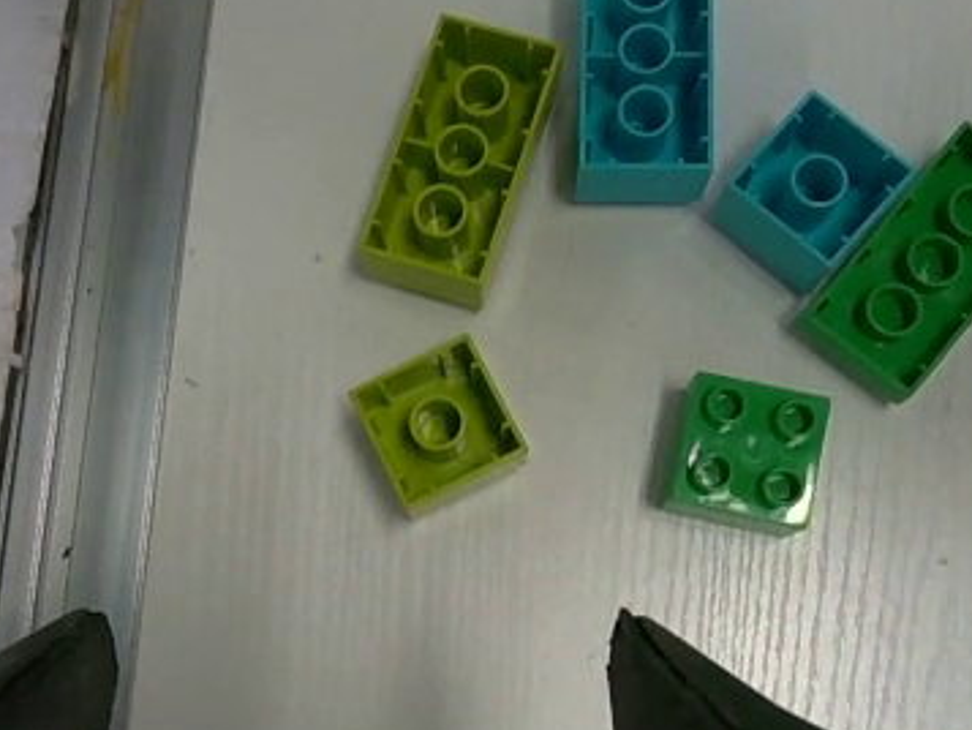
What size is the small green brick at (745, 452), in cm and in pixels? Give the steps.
Actual size ≈ 3.3 cm
Edge pixels: (675, 439), (817, 467)
Apparent size = √((817 − 675)² + (467 − 439)²) = 145 px
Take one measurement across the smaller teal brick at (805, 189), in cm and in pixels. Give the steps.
Actual size ≈ 3.2 cm
Edge pixels: (758, 150), (861, 235)
Apparent size = √((861 − 758)² + (235 − 150)²) = 134 px
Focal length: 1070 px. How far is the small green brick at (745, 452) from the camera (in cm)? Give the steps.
Depth = focal length × actual size / apparent size = 1070 × 3.3 / 145 = 24.4 cm
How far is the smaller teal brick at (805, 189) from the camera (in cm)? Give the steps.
Depth = focal length × actual size / apparent size = 1070 × 3.2 / 134 = 25.6 cm
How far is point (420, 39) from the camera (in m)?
0.284
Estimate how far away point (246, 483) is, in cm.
27.3
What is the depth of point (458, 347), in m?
0.254
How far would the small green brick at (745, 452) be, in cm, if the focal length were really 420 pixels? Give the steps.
Depth = focal length × actual size / apparent size = 420 × 3.3 / 145 = 9.6 cm
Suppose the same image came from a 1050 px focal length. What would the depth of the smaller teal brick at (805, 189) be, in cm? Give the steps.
Depth = focal length × actual size / apparent size = 1050 × 3.2 / 134 = 25.1 cm
